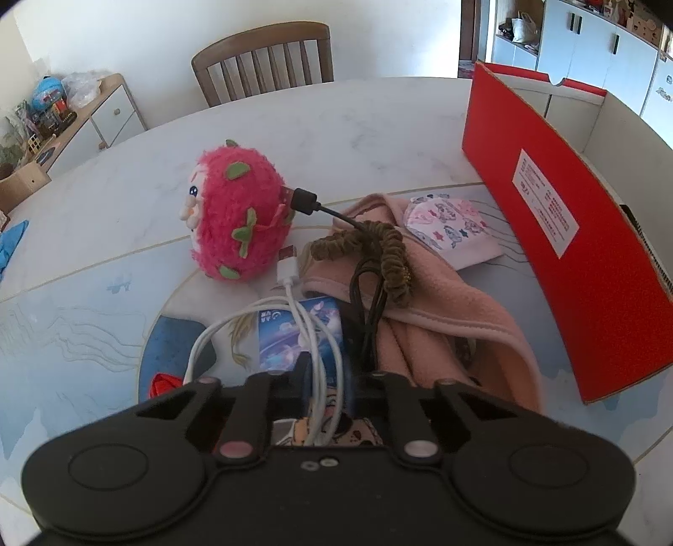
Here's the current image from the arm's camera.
> Tell me the distance from the viewpoint to the point at (78, 198).
36.9 cm
> I need to know which is nearer the camera, the point at (321, 103) or the point at (501, 364).
the point at (501, 364)
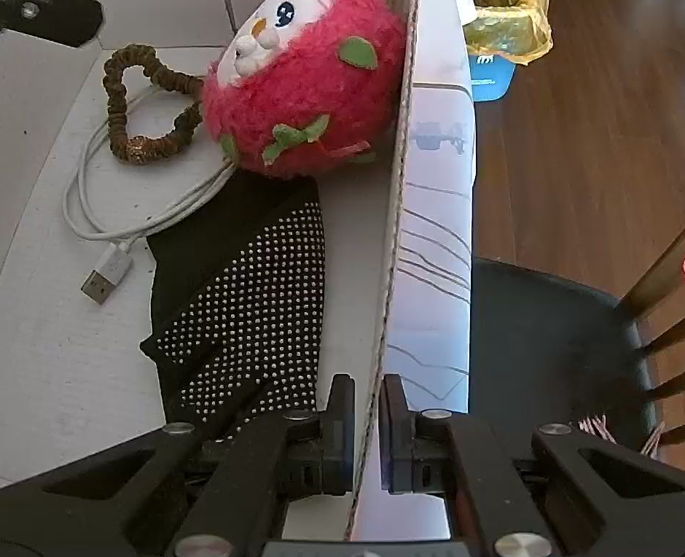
> Tell me the distance from the viewpoint to the point at (194, 18).
28.0 cm
> I need to know which is nearer the camera, the point at (594, 114) or the point at (100, 398).
the point at (100, 398)
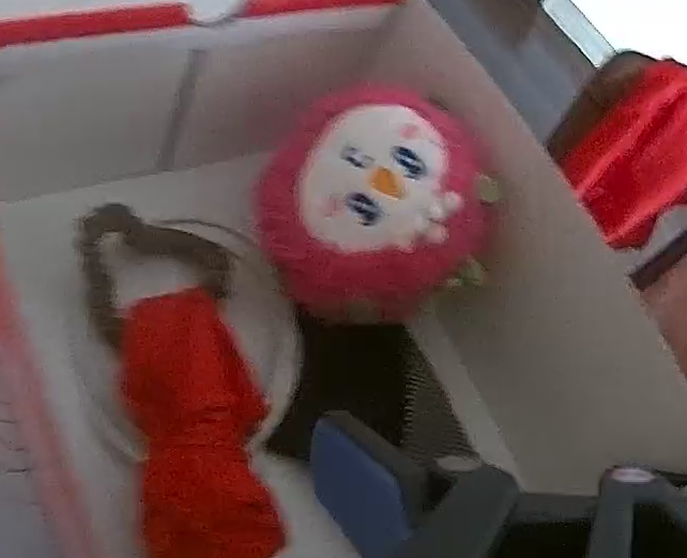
> Tell me the distance from the viewpoint to the point at (11, 163).
30.3 cm
> I need to know which is nearer the camera, the point at (188, 533) or the point at (590, 196).
the point at (188, 533)
